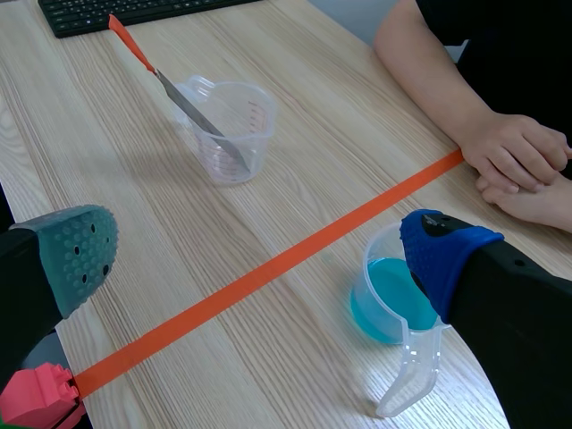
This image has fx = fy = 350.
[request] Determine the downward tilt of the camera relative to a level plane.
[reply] roughly 55 degrees
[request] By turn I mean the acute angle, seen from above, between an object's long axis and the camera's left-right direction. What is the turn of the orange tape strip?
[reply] roughly 36 degrees
